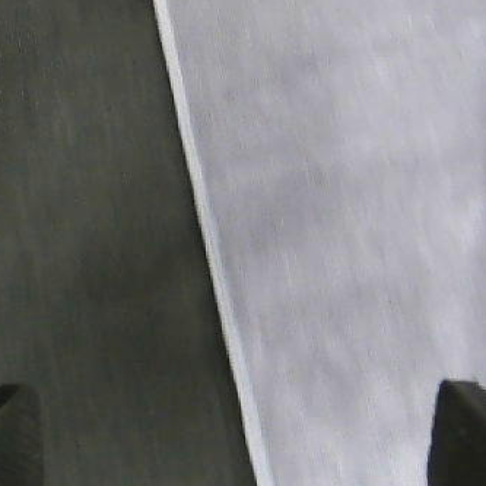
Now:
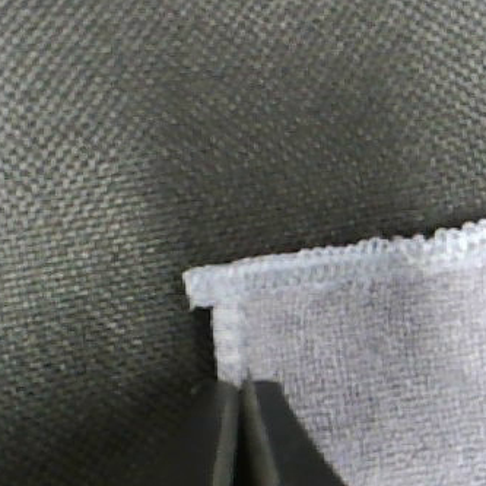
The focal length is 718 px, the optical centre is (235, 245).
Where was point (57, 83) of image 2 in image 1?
out of view
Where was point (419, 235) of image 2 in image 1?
out of view
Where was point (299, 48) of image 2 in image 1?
out of view
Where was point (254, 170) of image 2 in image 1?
out of view
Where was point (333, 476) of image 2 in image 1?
on the gripper
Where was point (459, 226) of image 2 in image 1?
out of view
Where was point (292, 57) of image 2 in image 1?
out of view
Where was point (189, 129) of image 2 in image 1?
out of view
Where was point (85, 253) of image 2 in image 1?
out of view
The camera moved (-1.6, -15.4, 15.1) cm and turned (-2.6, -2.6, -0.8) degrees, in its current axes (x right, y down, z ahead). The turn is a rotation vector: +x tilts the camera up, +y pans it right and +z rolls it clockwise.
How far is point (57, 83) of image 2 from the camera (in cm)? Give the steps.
Match in image 1: out of view, so can't triangulate
Depth ≈ 12.9 cm
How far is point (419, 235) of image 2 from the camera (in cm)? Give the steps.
Match in image 1: out of view, so can't triangulate
Depth ≈ 13.1 cm
